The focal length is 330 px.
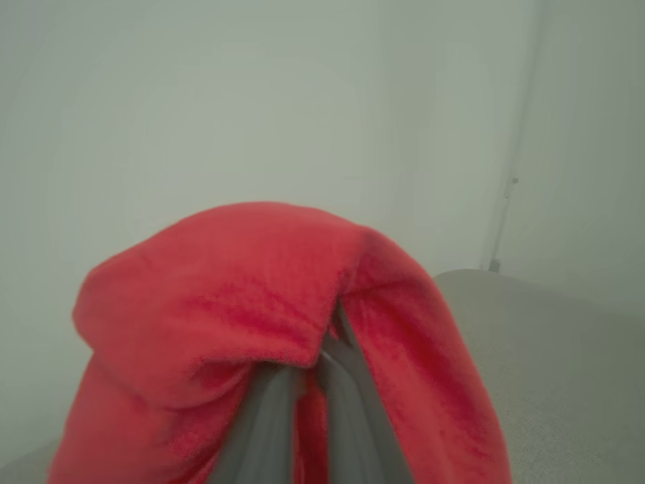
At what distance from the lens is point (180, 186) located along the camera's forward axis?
0.453m

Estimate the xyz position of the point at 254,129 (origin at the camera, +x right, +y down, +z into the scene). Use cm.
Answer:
(-10.1, -16.5, 50.0)

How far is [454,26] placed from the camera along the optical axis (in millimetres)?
719

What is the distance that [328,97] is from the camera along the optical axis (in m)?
0.569

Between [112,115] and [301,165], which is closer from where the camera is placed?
[112,115]

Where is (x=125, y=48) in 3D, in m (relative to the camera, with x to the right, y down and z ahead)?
(-0.216, -0.213, 0.367)

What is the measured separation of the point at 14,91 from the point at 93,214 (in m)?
0.141

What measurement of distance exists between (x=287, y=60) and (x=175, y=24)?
161 millimetres

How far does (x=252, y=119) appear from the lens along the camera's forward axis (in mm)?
492

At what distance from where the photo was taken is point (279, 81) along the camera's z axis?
19.83 inches

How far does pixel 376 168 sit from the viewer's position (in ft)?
2.294

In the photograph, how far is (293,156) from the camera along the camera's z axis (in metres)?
0.562

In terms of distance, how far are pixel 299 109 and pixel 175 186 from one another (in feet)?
0.755

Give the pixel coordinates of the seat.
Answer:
[582,376]

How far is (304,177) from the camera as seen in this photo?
588 mm

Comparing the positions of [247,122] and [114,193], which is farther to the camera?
[247,122]

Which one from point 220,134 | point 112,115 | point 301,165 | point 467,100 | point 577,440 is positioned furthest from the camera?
point 467,100

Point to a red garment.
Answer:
(240,295)

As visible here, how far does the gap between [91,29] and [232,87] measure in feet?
0.547
